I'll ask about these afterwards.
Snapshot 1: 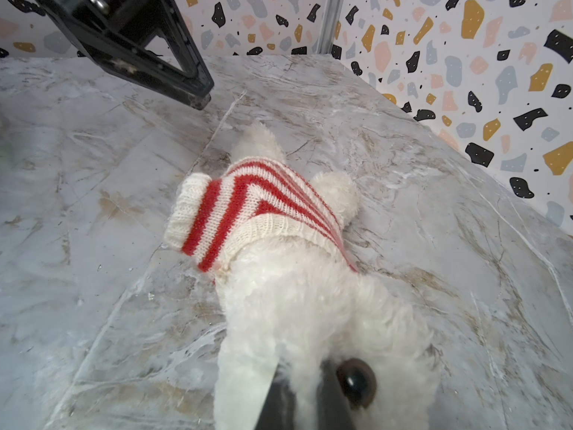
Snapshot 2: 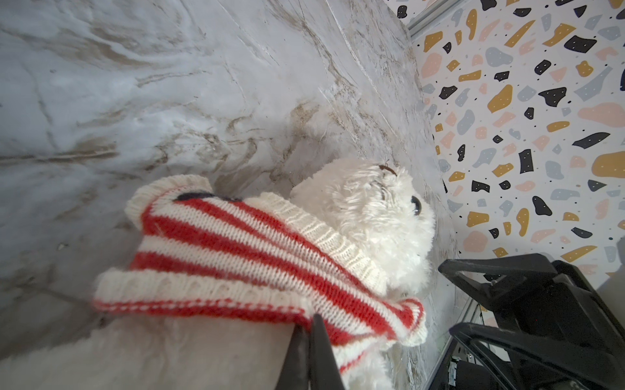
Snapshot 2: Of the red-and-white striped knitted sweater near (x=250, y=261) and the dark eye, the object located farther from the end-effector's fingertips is the dark eye.
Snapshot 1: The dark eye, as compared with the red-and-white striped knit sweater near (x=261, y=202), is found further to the right in the image.
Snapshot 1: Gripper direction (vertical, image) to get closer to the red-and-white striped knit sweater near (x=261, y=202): up.
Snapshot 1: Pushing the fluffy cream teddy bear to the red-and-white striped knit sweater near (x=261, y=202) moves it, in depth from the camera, farther
